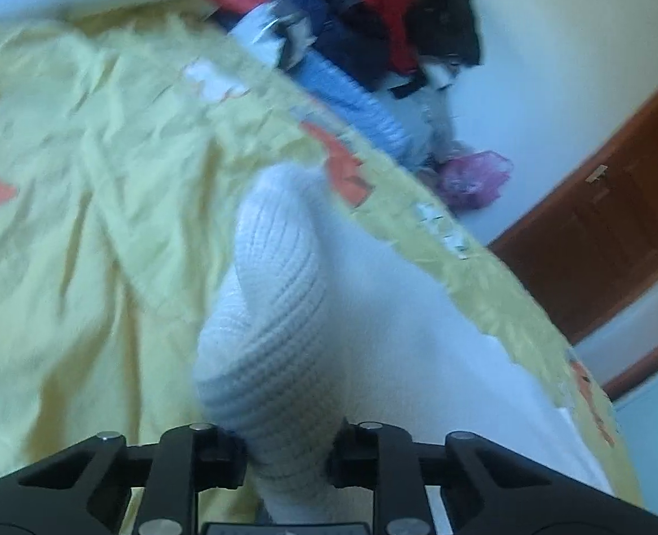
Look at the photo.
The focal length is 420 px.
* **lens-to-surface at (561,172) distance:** 7 feet.
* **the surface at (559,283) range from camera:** 7 feet.
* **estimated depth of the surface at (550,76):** 6 feet.
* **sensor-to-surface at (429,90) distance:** 5 feet.
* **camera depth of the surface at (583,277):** 7 feet.
